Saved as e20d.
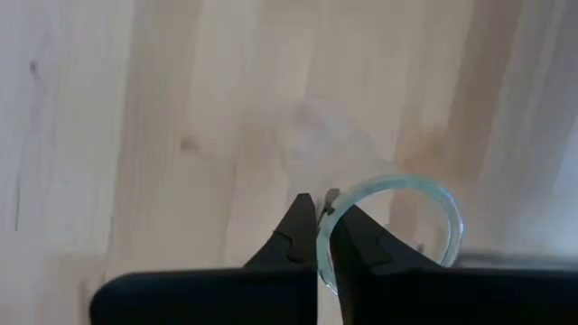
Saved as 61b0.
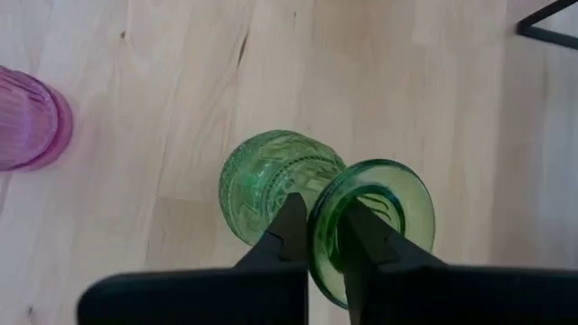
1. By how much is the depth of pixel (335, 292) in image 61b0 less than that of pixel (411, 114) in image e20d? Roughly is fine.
176 mm
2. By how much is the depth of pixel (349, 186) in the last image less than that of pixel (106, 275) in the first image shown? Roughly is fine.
151 mm
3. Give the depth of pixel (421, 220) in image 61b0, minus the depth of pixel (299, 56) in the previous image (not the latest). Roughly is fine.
-144 mm
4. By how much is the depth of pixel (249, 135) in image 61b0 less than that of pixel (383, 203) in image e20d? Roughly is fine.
48 mm
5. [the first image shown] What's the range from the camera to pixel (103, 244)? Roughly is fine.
around 239 mm
